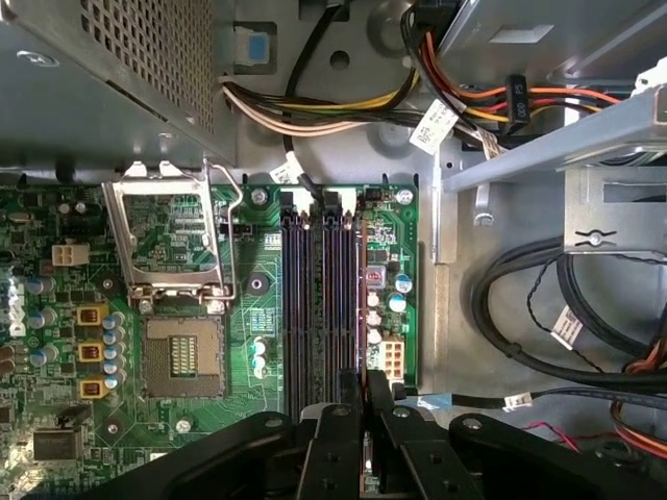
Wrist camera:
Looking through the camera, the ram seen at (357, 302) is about 20.1 centimeters away.
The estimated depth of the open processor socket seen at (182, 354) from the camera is 20.6 centimeters.
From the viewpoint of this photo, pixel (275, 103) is 19.5 centimeters away.
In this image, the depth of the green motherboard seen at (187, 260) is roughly 20.4 centimeters.
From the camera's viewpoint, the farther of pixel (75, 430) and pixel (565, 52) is pixel (75, 430).
